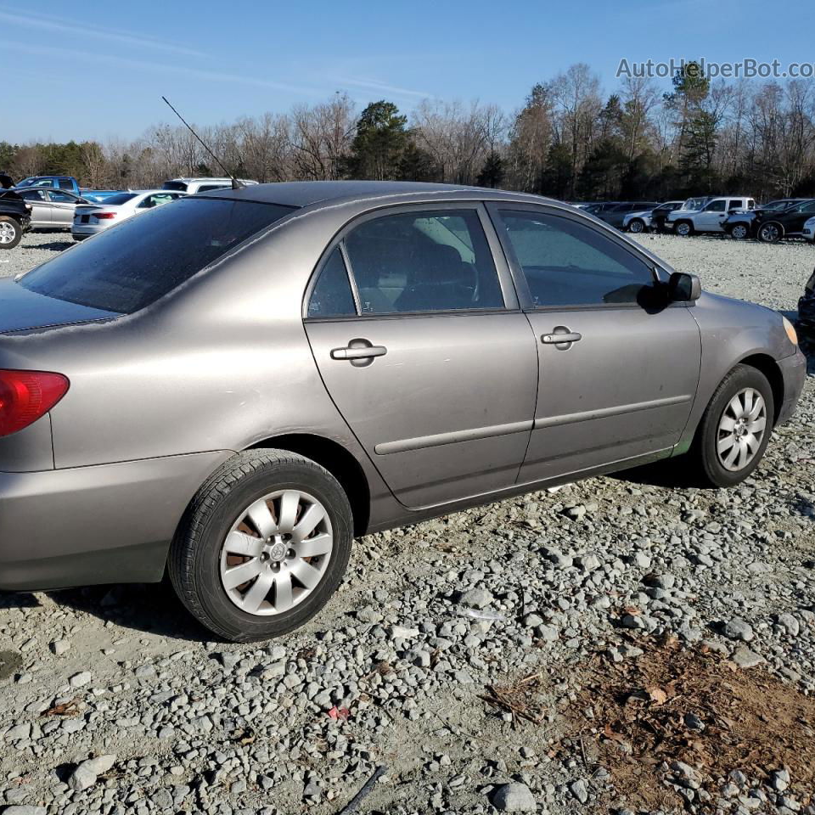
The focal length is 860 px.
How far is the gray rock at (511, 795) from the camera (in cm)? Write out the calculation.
Opposite edges: (491, 798), (535, 798)
Actual size ≈ 12.2 cm
Size in the image = 535 - 491 = 44 px
Depth = focal length * actual size / size in the image = 860 * 12.2 / 44 = 238.5 cm
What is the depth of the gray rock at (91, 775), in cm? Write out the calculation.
Opposite edges: (74, 789), (113, 754)
Actual size ≈ 15.2 cm
Size in the image = sqrt((113 - 74)^2 + (789 - 754)^2) = 52 px
Depth = focal length * actual size / size in the image = 860 * 15.2 / 52 = 251.4 cm
